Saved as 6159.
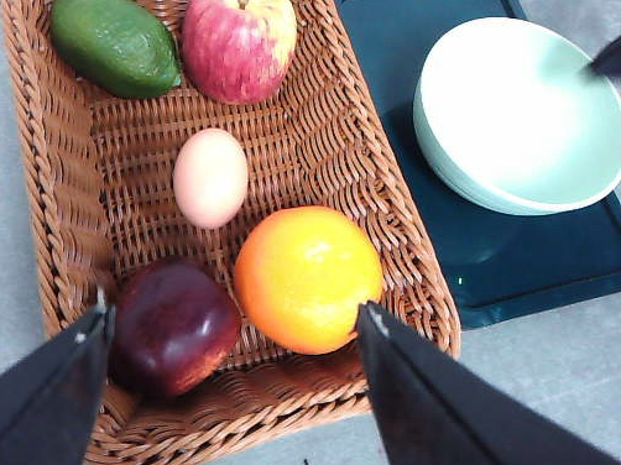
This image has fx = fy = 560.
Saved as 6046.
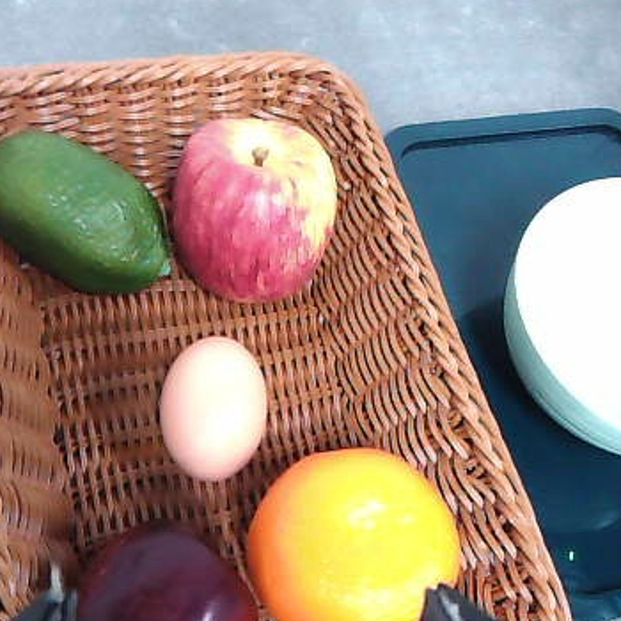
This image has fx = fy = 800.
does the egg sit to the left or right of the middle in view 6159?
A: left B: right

A

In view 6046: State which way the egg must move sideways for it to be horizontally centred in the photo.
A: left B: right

B

